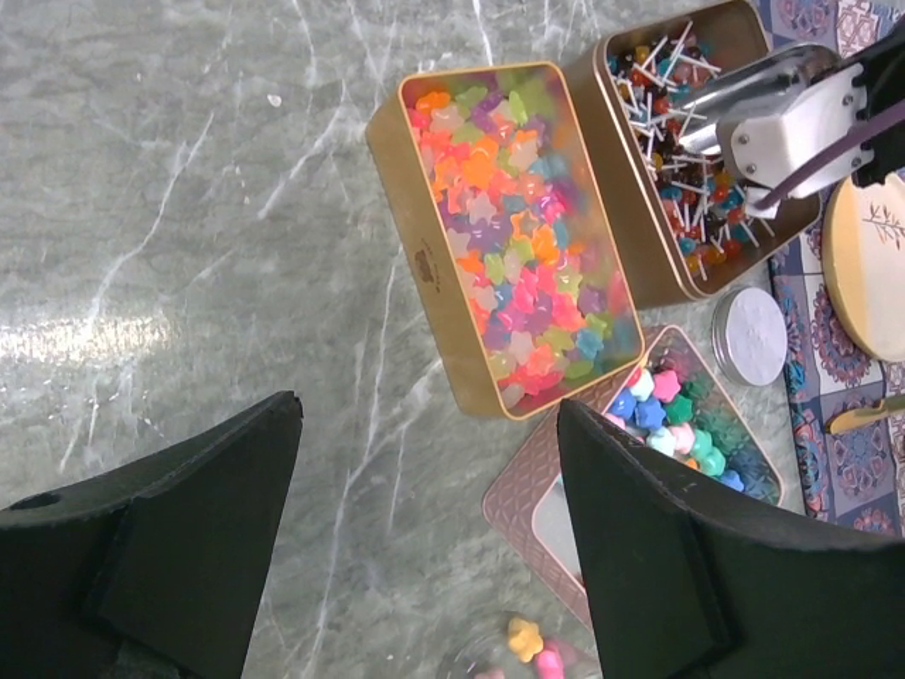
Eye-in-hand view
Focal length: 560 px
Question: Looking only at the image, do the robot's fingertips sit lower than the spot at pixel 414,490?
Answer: no

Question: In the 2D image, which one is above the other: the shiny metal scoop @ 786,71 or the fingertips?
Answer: the shiny metal scoop @ 786,71

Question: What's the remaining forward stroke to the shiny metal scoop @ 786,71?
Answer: 252mm

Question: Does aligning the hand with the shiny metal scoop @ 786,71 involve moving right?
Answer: yes

